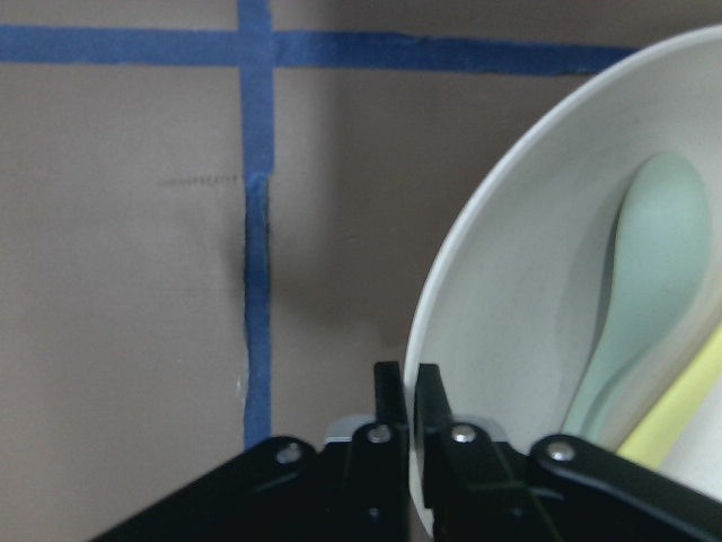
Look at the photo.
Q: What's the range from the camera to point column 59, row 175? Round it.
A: It's about 16 centimeters away.
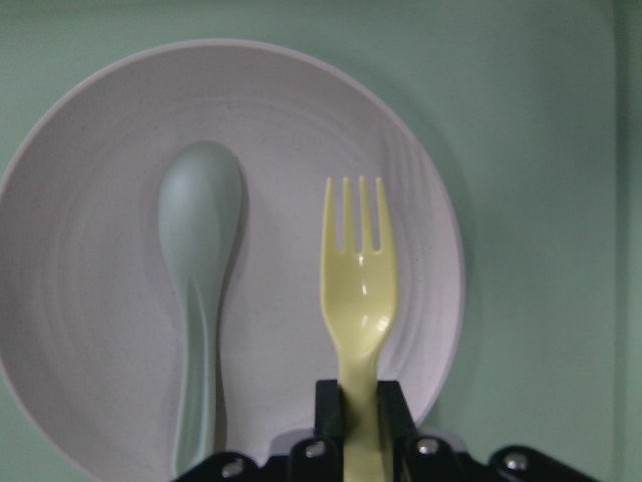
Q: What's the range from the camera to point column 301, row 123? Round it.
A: It's about 20 centimeters away.
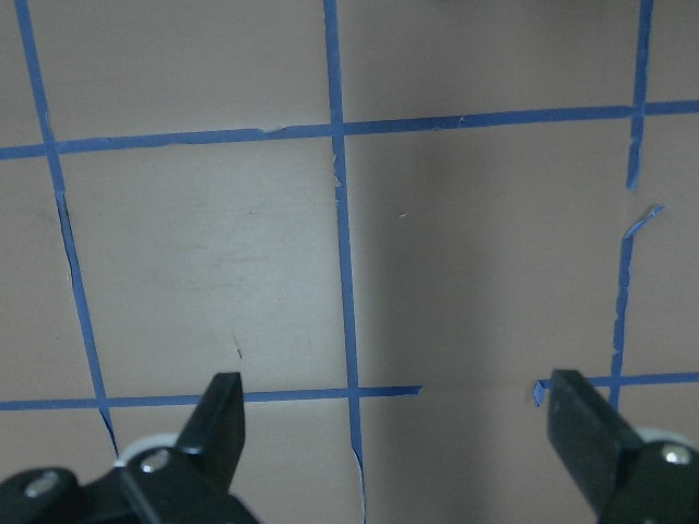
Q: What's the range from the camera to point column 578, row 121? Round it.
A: It's about 41 centimeters away.
